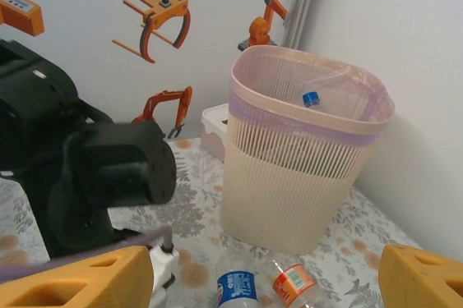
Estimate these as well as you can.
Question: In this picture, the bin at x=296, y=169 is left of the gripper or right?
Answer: right

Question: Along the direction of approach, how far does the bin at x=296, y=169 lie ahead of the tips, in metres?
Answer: 0.350

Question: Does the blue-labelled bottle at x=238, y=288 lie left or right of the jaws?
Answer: left

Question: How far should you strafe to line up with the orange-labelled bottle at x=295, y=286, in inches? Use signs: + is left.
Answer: -1.8

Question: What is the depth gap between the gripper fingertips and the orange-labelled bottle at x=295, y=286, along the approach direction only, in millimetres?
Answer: 265

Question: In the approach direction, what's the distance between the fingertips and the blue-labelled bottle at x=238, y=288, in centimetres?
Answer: 24.7

